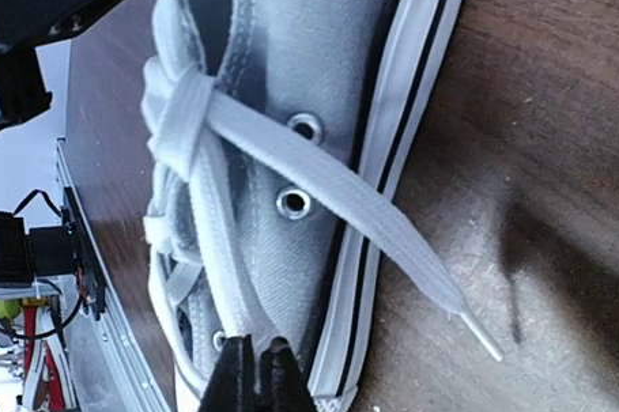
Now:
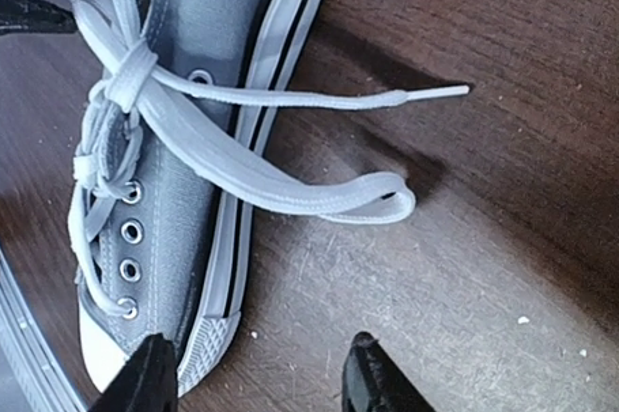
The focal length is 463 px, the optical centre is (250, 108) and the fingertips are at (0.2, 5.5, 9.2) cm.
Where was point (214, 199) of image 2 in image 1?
[329, 266]
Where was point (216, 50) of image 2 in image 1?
[325, 86]
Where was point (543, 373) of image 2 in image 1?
out of view
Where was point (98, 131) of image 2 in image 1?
[168, 191]
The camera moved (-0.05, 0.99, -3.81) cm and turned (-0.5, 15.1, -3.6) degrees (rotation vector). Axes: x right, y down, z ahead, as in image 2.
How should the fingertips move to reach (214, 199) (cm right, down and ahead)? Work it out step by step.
In image 1: (329, 266)
Lens distortion: too large to triangulate
Depth by eye: about 15.5 cm
Right of the camera = (x - centre x) * depth / focal length = (214 - 250) * 15.5 / 463 = -1.2 cm
Down from the camera = (y - centre y) * depth / focal length = (199 - 108) * 15.5 / 463 = 3.0 cm
Offset = (right, down, depth) - fingertips = (-1.2, 3.0, 15.5) - (0.2, 5.5, 9.2) = (-1.4, -2.5, 6.3) cm
Between the fingers? no
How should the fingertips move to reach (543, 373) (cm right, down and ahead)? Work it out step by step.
In image 1: out of view, so can't triangulate
Depth by eye: about 10.0 cm
Right of the camera: about 8.5 cm
Down from the camera: about 7.7 cm
Offset = (right, down, depth) - fingertips = (8.5, 7.7, 10.0) - (0.2, 5.5, 9.2) = (8.3, 2.2, 0.8) cm
Between the fingers? no
